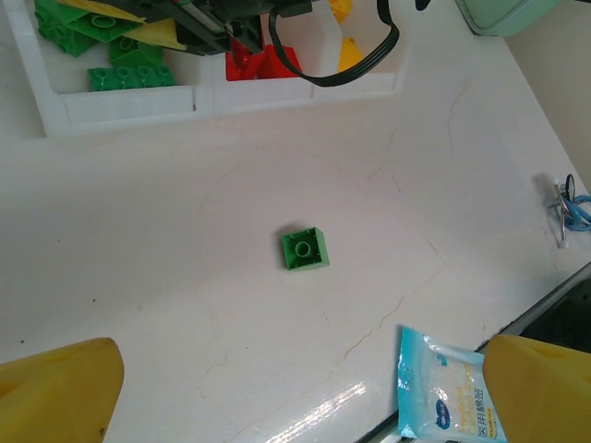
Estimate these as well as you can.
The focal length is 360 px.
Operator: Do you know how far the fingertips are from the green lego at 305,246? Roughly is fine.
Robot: 0.23 m.
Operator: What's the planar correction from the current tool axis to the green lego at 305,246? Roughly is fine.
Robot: Right: 0.01 m, down: 0.09 m.
